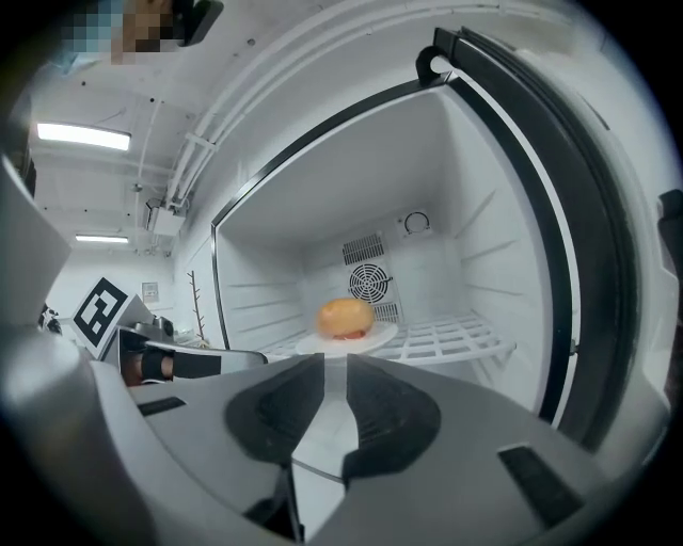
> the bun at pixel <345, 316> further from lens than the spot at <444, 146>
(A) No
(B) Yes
B
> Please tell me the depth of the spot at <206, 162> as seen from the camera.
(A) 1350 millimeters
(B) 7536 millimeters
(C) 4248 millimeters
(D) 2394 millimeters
A
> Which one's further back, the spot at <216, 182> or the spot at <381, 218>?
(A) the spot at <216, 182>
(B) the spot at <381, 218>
A
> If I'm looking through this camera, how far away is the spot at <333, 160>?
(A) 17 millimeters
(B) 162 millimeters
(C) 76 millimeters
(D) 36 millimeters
B
